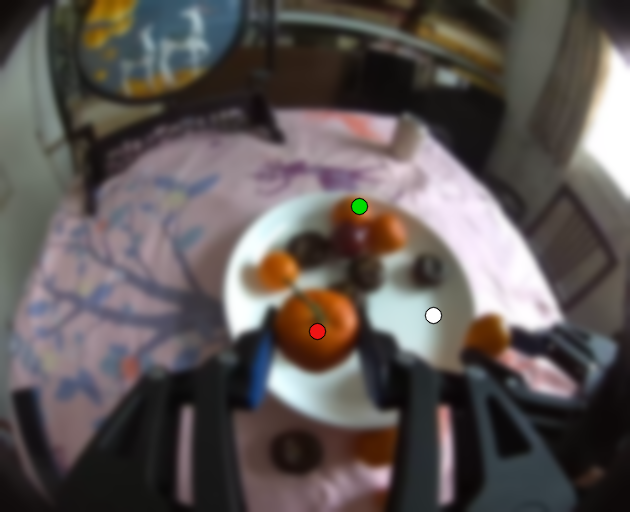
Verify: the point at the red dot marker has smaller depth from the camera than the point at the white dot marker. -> Yes.
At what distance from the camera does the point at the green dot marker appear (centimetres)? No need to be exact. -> 26 cm.
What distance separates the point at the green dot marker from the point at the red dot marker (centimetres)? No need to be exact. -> 19 cm.
